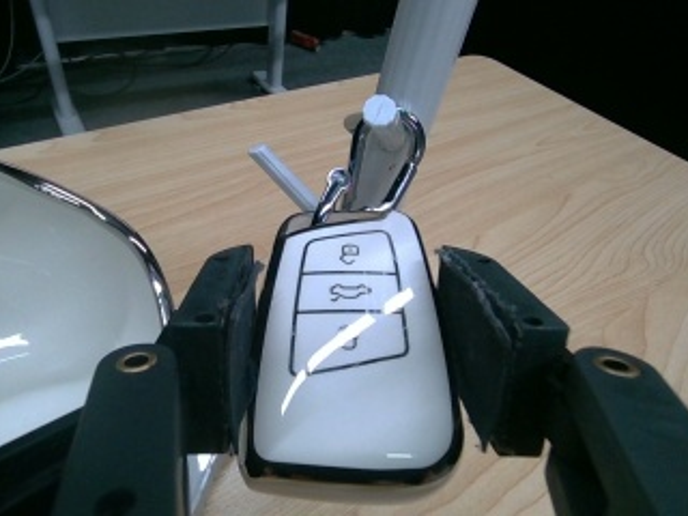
Which has more distance from the camera: the surface at (390, 56) or the surface at (310, 121)? Tell me briefly.
Answer:
The surface at (310, 121) is further away.
Which has more distance from the camera: the surface at (102, 355) or the surface at (29, 476)? Tell me briefly.
Answer:
The surface at (102, 355) is further away.
Which has more distance from the camera: the surface at (396, 65) or the surface at (5, 151)? Tell me briefly.
Answer:
The surface at (5, 151) is further away.
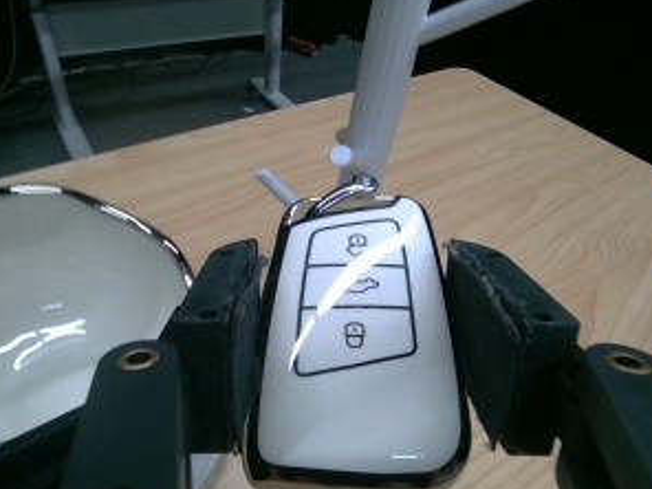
Which has more distance from the camera: the surface at (199, 111) or the surface at (62, 311)? Tell me briefly.
Answer:
The surface at (199, 111) is further away.
Which has more distance from the camera: the surface at (12, 245) or the surface at (465, 309)? Tell me briefly.
Answer:
The surface at (12, 245) is further away.
Which has more distance from the camera: the surface at (329, 265) or the surface at (133, 219)? Tell me briefly.
Answer:
The surface at (133, 219) is further away.
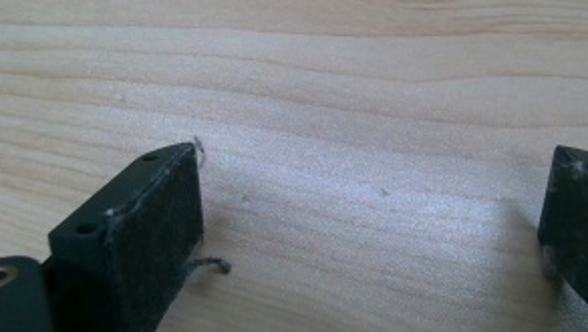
Which has more distance from the camera: the surface at (385, 77) or the surface at (270, 288)? Tell me briefly.
Answer:
The surface at (385, 77) is further away.
